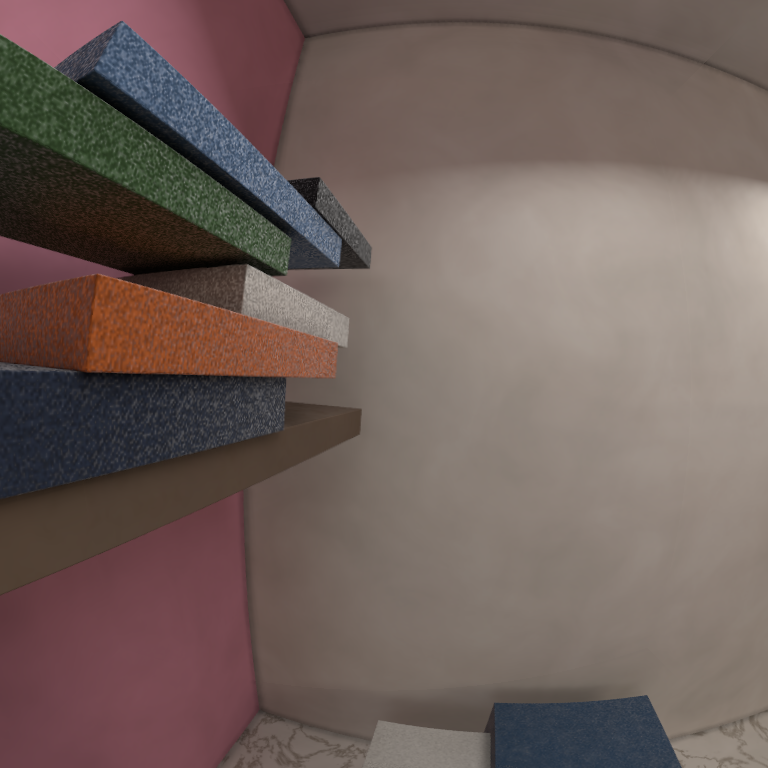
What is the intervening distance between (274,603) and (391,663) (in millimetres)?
470

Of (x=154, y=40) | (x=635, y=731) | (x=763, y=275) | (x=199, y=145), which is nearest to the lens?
(x=199, y=145)

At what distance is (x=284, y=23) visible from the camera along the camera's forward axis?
3.333 feet

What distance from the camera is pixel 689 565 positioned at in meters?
0.92

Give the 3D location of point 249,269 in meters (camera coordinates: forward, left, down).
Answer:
(0.460, 0.170, -0.145)

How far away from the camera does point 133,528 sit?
0.923ft

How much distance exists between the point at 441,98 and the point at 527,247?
62.5cm

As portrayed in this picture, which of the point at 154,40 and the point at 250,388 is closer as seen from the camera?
the point at 250,388

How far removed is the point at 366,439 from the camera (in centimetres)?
114.0

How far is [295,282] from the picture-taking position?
3.887ft

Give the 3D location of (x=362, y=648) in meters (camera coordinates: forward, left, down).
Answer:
(1.148, 0.075, 0.925)

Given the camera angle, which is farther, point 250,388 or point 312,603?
point 312,603

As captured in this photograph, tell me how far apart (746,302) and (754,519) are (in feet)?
2.45

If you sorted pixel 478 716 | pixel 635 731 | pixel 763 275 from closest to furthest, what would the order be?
pixel 635 731, pixel 763 275, pixel 478 716

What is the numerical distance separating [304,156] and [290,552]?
4.446 ft

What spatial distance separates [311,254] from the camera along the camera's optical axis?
66.5cm

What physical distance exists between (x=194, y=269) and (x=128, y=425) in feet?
0.92

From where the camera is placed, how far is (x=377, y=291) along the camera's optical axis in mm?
1131

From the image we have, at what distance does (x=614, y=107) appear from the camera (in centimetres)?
95.6

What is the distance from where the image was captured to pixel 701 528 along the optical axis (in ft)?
3.00

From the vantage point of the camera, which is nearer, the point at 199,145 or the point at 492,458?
the point at 199,145

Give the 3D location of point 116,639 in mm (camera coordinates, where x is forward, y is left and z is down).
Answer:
(616, 619, 592)

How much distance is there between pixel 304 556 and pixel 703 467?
4.367ft
